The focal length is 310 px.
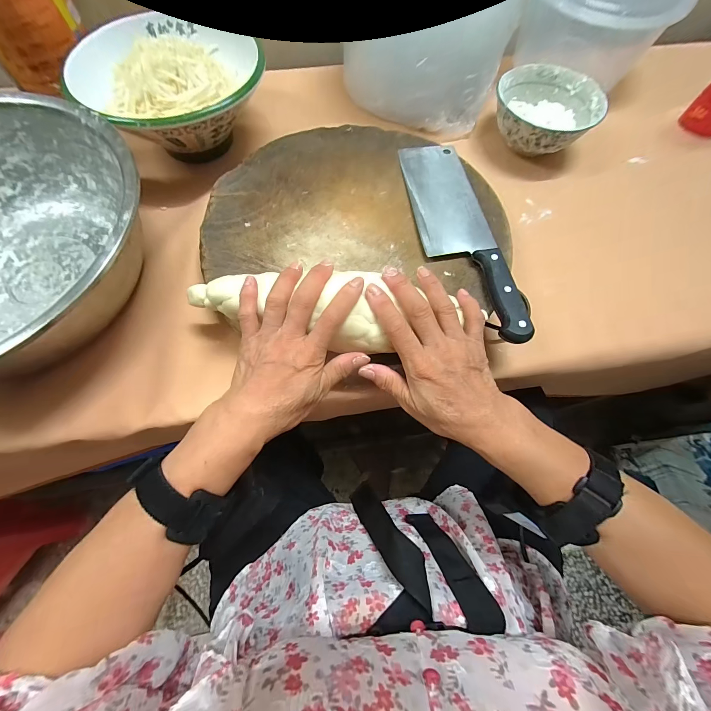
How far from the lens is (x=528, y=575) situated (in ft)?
1.096

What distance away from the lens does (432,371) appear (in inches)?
9.89

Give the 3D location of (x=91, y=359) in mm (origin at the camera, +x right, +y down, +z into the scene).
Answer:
(-283, 5, 334)

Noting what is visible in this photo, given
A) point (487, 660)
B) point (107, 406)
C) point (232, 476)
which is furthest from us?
point (107, 406)

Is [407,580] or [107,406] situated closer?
[407,580]

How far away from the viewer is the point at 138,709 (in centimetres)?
18.1

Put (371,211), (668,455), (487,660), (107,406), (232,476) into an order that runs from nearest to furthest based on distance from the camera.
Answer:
(487,660) → (232,476) → (107,406) → (371,211) → (668,455)

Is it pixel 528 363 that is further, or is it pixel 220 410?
pixel 528 363

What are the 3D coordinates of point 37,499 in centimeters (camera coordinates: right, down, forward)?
(-82.1, 37.3, 80.4)

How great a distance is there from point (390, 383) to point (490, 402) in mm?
81

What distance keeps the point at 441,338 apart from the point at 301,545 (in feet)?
0.849

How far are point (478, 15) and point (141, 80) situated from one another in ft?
1.399

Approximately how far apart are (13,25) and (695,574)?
0.845 meters

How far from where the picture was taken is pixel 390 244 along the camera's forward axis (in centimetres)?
35.9

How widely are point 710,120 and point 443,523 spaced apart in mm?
724

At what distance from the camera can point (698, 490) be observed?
70.7 cm

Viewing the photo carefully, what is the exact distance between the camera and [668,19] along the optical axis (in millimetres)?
443

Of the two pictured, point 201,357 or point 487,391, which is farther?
point 201,357

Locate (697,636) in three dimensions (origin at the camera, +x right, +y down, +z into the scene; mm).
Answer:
(199, 163, 181)

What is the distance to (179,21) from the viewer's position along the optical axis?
0.434 meters

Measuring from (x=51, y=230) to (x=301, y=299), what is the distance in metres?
0.404

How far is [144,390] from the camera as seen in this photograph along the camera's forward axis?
32.2 cm

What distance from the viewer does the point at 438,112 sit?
46.1 cm
